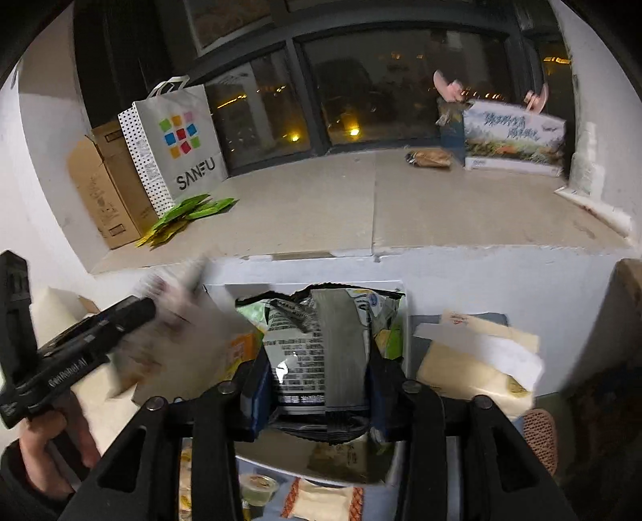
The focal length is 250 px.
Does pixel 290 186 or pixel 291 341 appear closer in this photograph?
pixel 291 341

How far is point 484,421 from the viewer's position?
5.3cm

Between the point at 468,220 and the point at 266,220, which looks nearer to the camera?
the point at 468,220

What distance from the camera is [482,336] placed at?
173mm

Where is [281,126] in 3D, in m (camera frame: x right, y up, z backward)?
(-0.118, 0.515, -0.723)

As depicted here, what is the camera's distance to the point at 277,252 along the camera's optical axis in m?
0.344

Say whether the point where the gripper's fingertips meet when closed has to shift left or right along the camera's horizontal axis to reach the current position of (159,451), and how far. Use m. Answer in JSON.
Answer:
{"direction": "left", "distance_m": 0.046}

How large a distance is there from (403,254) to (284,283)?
0.174 meters

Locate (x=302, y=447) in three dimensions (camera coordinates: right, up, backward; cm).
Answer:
(-1.6, -20.3, -24.3)

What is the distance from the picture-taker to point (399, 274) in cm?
31.0

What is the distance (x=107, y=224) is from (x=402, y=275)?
87.1 centimetres

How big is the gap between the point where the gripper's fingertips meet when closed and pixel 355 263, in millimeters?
200

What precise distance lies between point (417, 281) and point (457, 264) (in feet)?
0.197

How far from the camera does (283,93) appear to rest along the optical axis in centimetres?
63.7

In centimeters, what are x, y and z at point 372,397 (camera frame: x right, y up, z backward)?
(2.1, -4.4, -8.2)

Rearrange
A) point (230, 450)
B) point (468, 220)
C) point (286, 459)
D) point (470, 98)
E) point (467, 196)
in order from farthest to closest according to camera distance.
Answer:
point (470, 98)
point (467, 196)
point (468, 220)
point (286, 459)
point (230, 450)

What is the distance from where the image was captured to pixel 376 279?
32.2 centimetres

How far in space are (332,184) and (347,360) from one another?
18.64 inches

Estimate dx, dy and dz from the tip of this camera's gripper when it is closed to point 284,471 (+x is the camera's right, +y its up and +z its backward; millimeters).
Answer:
(-24, -105, -8)

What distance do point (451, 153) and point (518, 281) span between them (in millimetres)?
425

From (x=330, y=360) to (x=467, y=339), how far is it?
0.149 m

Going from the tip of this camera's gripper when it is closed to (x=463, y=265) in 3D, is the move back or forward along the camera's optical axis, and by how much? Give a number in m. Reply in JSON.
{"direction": "forward", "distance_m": 0.146}

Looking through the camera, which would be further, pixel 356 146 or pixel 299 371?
pixel 356 146

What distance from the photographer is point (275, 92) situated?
0.637m

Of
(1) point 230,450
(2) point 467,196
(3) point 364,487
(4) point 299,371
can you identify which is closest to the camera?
(1) point 230,450

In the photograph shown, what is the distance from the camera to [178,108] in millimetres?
557

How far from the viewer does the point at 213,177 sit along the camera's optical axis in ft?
2.573
